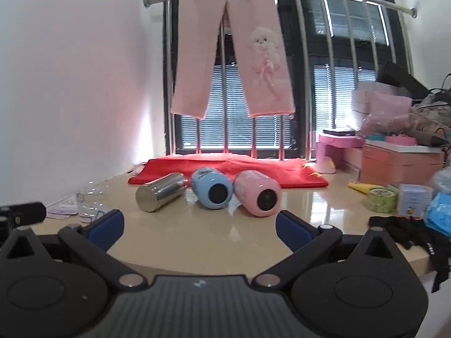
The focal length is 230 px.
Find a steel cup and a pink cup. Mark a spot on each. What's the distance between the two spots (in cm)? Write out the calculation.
Steel cup: pixel (160, 192), depth ≈ 52.1 cm
Pink cup: pixel (258, 193), depth ≈ 45.1 cm
Offset in the image plane ≈ 20.6 cm
Depth offset = 52.1 − 45.1 = 7.0 cm
Straight-line distance = √(offset in the image plane² + depth offset²) = √(20.6² + 7.0²) = 21.8 cm
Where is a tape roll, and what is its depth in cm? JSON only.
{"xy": [382, 198], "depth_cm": 40.8}
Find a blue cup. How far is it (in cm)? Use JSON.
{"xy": [212, 188], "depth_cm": 50.7}
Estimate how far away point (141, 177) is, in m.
0.803
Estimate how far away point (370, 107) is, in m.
0.740
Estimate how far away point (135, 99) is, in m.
1.051
